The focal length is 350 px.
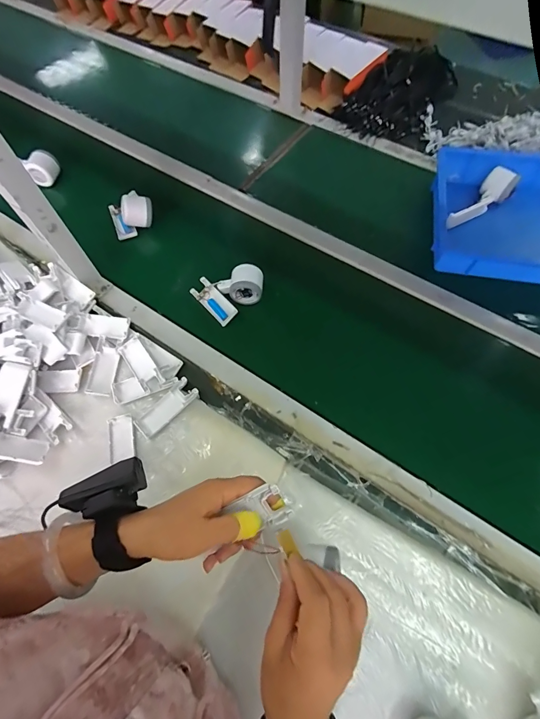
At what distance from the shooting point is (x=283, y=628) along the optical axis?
0.921 feet

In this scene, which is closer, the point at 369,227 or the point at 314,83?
the point at 369,227

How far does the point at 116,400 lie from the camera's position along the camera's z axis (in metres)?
0.575

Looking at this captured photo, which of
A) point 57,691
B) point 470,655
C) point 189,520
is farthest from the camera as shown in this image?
point 470,655

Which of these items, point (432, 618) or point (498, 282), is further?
point (498, 282)

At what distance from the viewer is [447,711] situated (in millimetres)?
400

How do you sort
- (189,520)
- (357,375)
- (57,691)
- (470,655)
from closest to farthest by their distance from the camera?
1. (57,691)
2. (189,520)
3. (470,655)
4. (357,375)

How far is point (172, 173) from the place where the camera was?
0.846 metres

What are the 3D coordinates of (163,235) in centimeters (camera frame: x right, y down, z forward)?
(-25.2, -29.4, 83.6)

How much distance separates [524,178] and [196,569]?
0.959 meters

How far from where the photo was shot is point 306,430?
55.9 cm

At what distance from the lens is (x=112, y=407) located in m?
0.569

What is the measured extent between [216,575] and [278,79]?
3.702 ft

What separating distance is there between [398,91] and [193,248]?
67.6 centimetres

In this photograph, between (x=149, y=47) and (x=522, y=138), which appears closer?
(x=522, y=138)

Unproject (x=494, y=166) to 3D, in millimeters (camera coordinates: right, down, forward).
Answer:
(464, -400, 733)

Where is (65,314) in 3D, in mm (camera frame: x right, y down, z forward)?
(-350, -78, 605)

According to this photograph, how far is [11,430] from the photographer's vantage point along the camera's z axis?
1.762ft

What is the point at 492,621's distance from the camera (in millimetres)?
441

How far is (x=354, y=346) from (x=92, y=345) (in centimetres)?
58.1

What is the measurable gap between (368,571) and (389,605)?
0.043 m

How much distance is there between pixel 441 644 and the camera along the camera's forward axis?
427 millimetres

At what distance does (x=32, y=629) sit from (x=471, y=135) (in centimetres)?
111.3
